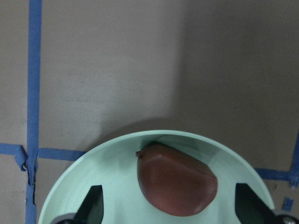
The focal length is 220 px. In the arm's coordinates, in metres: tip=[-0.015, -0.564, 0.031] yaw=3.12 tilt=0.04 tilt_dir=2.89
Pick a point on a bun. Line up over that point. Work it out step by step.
Bun: at (177, 186)
Where the gripper would land: (167, 190)
Error right in the picture ≈ 0.007 m
Error up in the picture ≈ 0.006 m
Picture right, in the arm's axes = (cos(yaw), sin(yaw)) = (cos(3.12), sin(3.12)) = (-1.000, 0.022)
Picture up, in the arm's axes = (-sin(yaw), cos(yaw)) = (-0.022, -1.000)
Move = error right × picture right + error up × picture up = 0.007 × (-1.000, 0.022) + 0.006 × (-0.022, -1.000) = (-0.007, -0.006) m
New position = tip + move = (-0.015, -0.564) + (-0.007, -0.006) = (-0.022, -0.570) m
Distance to move = √((-0.007)² + (-0.006)²) = 0.009 m
Already lined up (within 0.02 m)? 0.009 < 0.02, so yes
